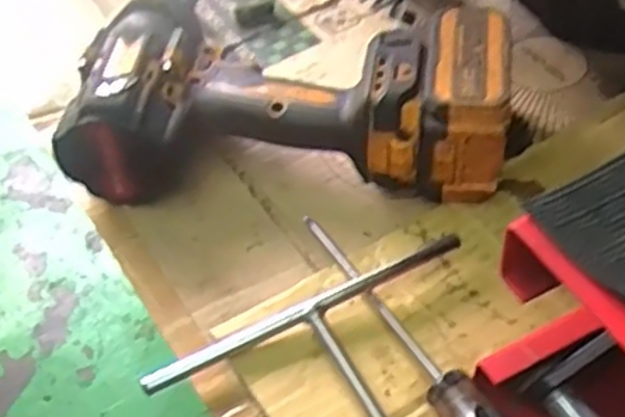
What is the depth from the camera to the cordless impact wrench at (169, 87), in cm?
53.0
